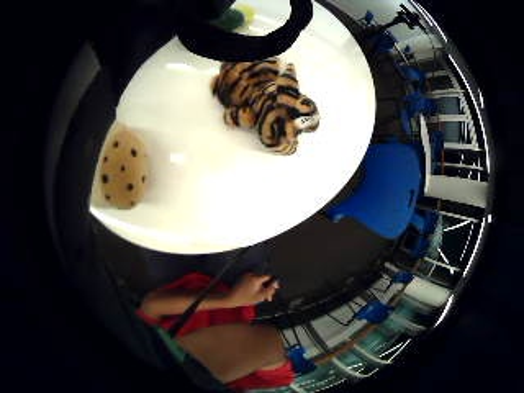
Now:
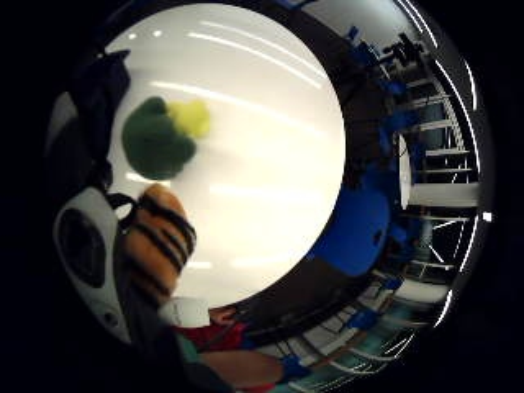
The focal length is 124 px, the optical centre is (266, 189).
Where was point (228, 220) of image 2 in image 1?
hidden
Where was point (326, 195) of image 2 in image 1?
[367, 115]
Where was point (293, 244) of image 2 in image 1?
[341, 155]
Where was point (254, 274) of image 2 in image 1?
[295, 181]
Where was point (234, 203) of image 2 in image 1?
hidden
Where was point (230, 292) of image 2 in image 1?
[257, 206]
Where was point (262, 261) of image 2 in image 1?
[307, 162]
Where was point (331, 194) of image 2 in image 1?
[371, 116]
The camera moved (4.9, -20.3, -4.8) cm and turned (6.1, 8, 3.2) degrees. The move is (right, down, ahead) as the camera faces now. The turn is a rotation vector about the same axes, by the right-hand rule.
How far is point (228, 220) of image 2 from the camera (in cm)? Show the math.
Same point in image 1: hidden, so can't triangulate
Depth by eye ≈ 23.3 cm
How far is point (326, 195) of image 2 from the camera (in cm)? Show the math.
Same point in image 1: (367, 115)
Lens distortion: too large to triangulate
Depth by eye ≈ 33.8 cm
